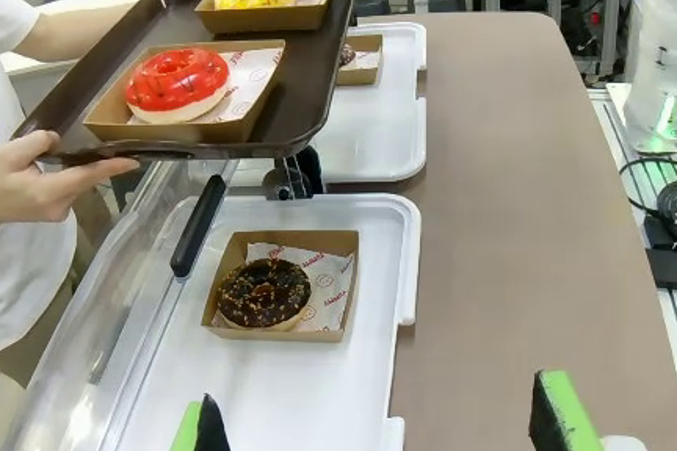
gripper aperture needed for the chocolate donut at pixel (x=267, y=295)?
[A] 9.1cm
[B] 6.0cm
[A] 9.1cm
Compute the depth of the chocolate donut at pixel (x=267, y=295) in camera coordinates.
[A] 55.3cm
[B] 37.5cm
[A] 55.3cm
